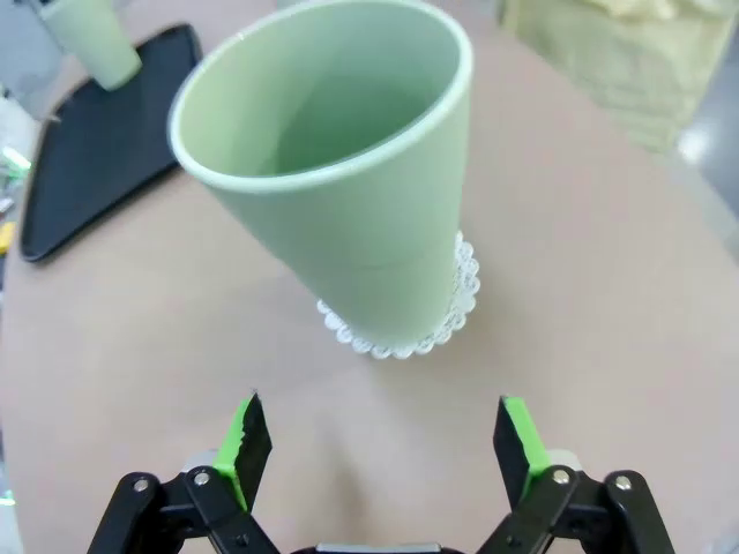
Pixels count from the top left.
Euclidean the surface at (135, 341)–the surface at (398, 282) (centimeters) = 22.3
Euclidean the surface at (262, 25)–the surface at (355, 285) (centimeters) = 9.8
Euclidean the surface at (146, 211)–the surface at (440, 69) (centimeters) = 29.4
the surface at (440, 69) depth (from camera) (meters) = 0.123
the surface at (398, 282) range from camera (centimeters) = 14.6
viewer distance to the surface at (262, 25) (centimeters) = 12.1
